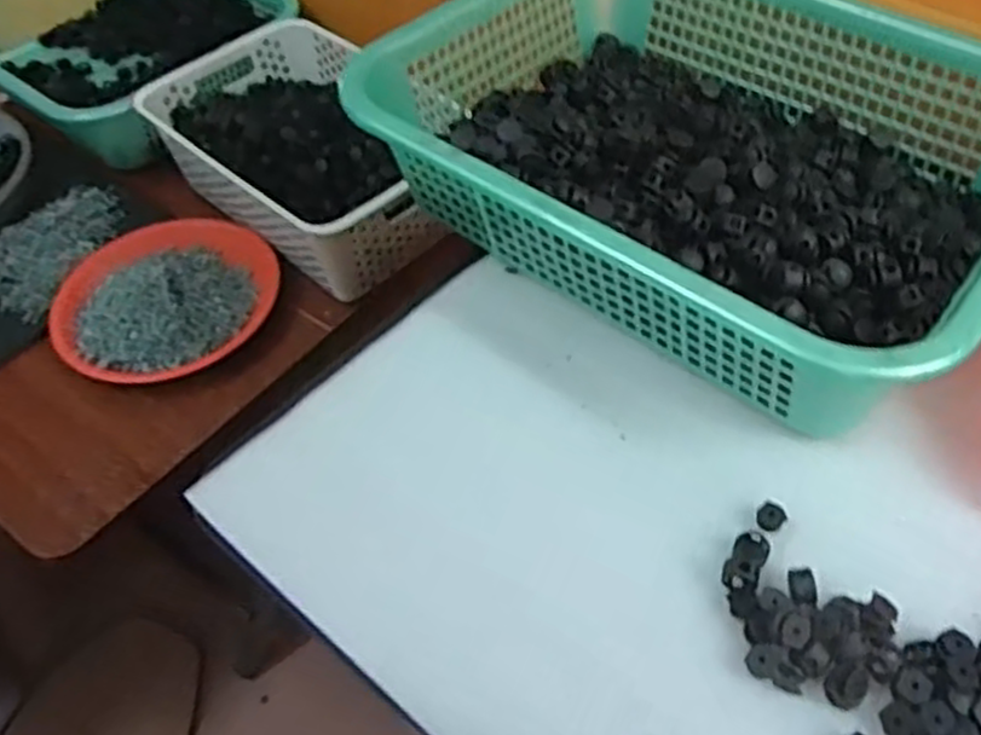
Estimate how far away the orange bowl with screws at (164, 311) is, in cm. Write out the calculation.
Edge pixels: (52, 347), (278, 257)
Real size ~ 22.4 cm
Apparent size = sqrt((278 - 52)**2 + (347 - 257)**2) = 243 px
Focal length ~ 870 px
Depth = focal length * real size / apparent size = 870 * 22.4 / 243 = 80.2 cm
